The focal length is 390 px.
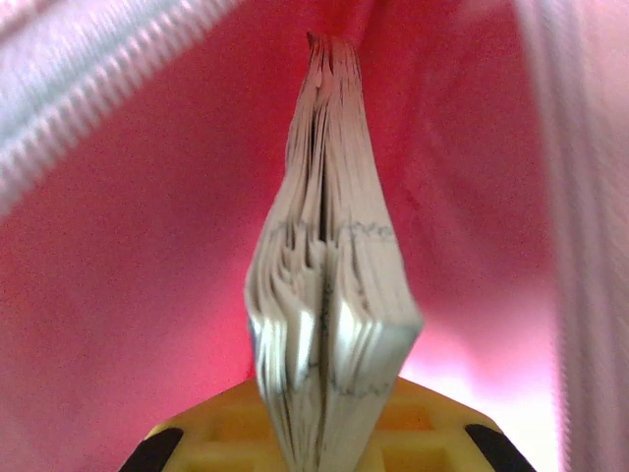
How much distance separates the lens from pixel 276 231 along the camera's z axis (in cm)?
6.0

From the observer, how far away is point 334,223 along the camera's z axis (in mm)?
60

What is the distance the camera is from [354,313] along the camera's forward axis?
0.164 feet

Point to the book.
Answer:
(329, 295)

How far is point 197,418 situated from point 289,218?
0.038 m

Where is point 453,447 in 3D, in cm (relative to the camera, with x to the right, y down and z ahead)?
(2.0, 3.2, 5.7)

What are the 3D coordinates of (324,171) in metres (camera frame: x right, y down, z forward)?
(0.001, -0.011, 0.066)

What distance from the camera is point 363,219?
6.1 cm

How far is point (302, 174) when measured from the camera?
2.63 inches

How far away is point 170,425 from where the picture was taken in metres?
0.064

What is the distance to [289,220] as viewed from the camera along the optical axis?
6.2 cm

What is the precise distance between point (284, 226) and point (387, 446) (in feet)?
0.123

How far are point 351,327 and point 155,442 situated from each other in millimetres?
37

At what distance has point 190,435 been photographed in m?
0.061

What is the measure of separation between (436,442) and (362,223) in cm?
3.5
